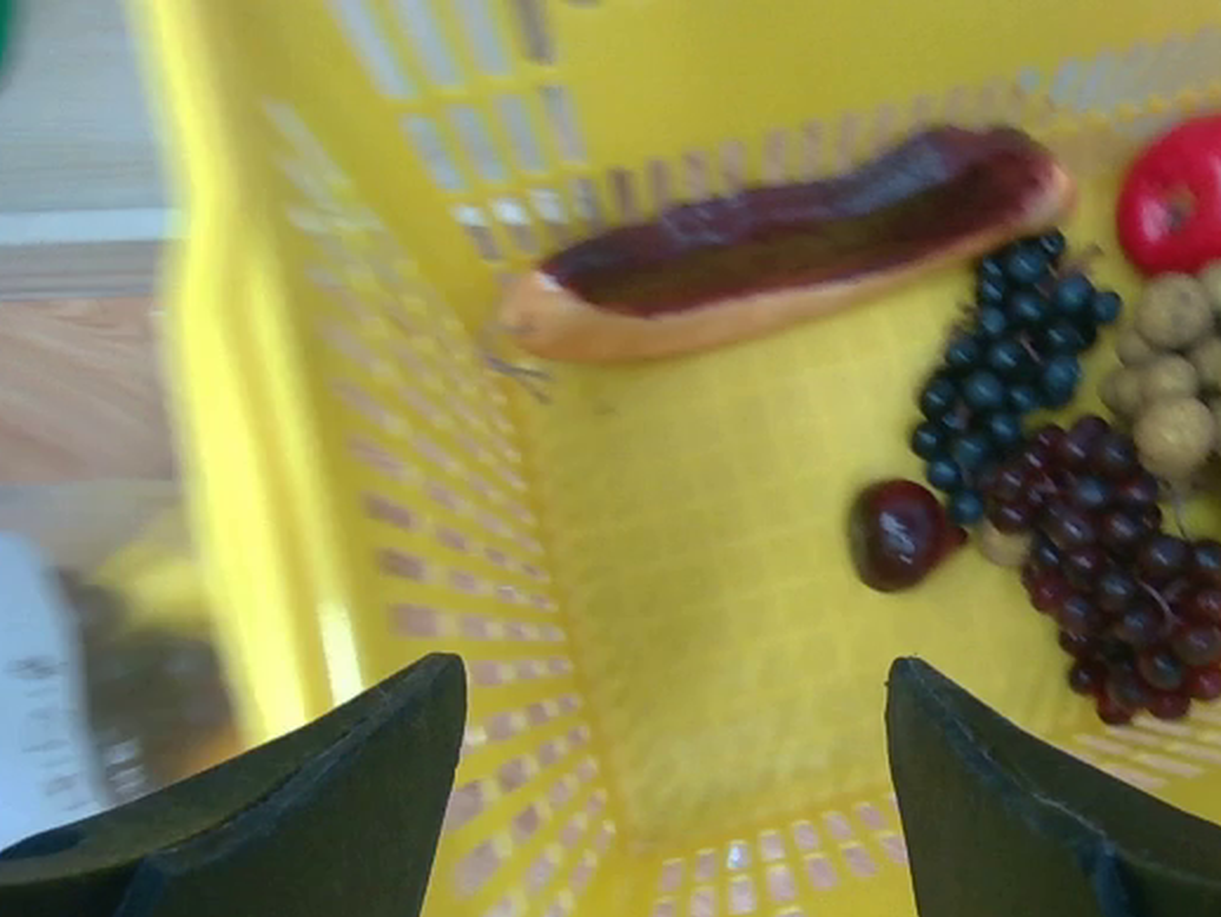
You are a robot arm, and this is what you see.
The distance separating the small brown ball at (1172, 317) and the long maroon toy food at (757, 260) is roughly 16.9 cm.
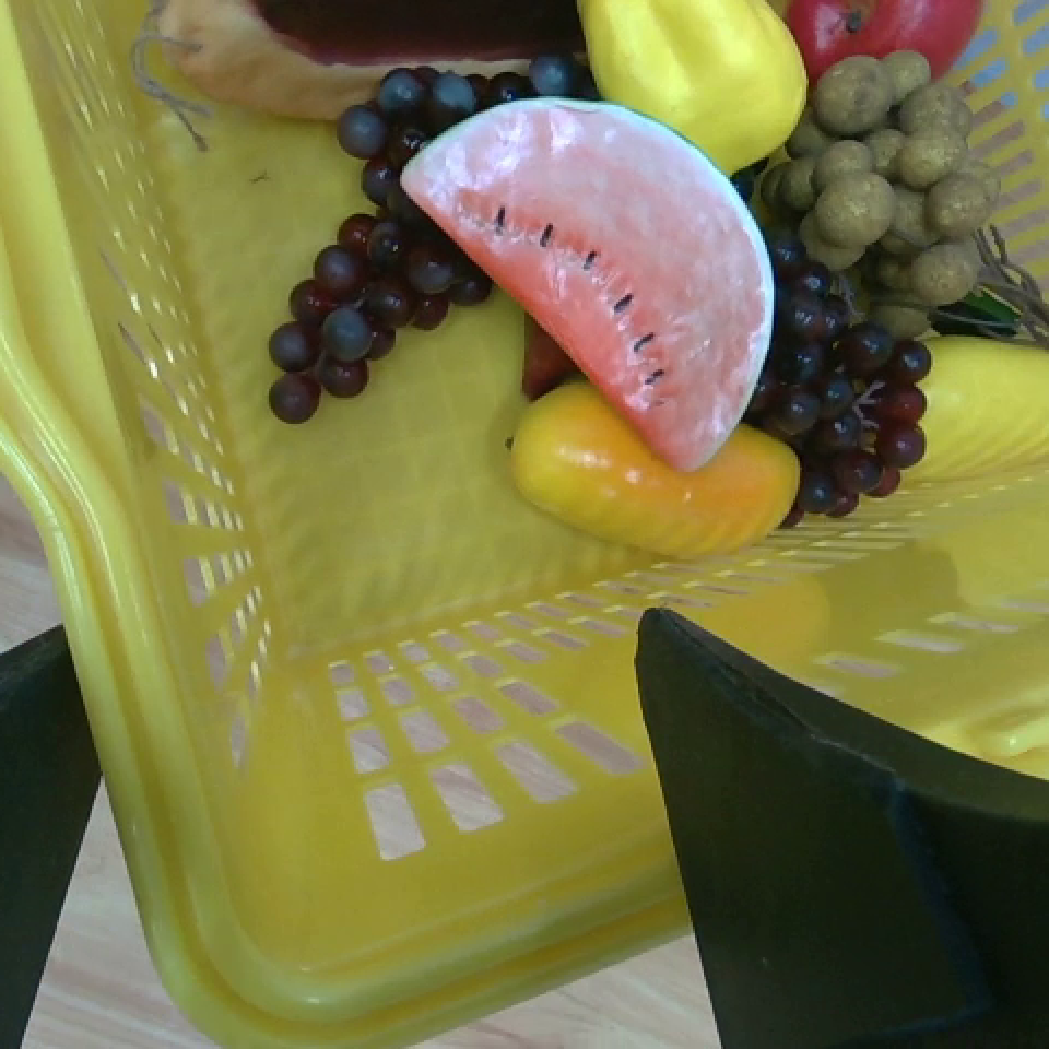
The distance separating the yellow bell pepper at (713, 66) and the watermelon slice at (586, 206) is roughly 6.9 cm.
